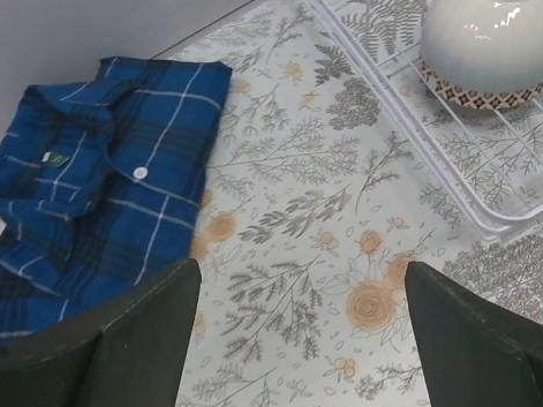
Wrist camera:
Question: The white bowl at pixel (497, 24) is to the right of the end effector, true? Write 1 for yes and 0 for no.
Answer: 1

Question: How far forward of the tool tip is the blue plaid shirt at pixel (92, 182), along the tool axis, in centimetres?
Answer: ~22.3 cm

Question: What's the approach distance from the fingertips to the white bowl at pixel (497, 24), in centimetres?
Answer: ~23.8 cm

